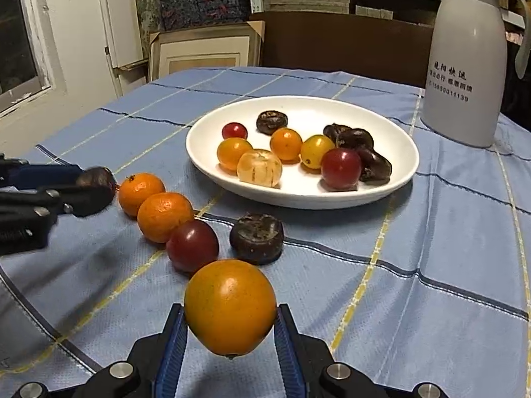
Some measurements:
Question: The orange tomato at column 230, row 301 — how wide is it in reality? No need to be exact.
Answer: 0.03 m

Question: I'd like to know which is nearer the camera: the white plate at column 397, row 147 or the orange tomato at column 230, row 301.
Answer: The orange tomato

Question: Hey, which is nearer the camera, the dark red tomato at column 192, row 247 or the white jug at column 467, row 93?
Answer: The dark red tomato

